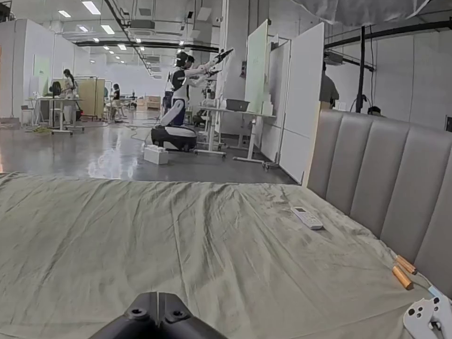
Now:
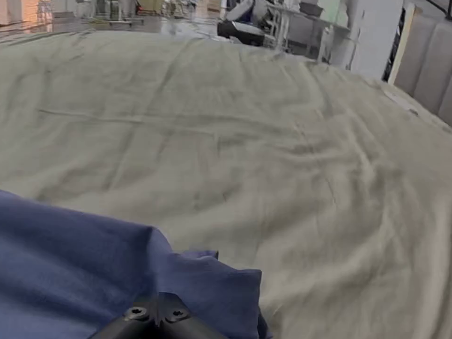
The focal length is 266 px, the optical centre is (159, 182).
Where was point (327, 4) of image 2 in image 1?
[252, 97]
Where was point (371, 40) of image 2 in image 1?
[296, 125]
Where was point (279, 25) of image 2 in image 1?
[211, 121]
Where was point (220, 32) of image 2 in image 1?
[154, 138]
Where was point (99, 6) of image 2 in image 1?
[43, 112]
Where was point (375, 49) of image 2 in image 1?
[300, 133]
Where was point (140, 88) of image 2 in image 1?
[25, 284]
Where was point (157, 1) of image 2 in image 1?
[98, 105]
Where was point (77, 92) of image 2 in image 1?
out of view
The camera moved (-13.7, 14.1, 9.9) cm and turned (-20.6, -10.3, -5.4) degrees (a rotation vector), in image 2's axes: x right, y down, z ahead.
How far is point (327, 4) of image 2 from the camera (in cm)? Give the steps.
In image 1: (252, 97)
Lens distortion: too large to triangulate
Depth ≈ 271.9 cm
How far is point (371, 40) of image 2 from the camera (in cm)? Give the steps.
In image 1: (296, 125)
Lens distortion: too large to triangulate
Depth ≈ 198.1 cm
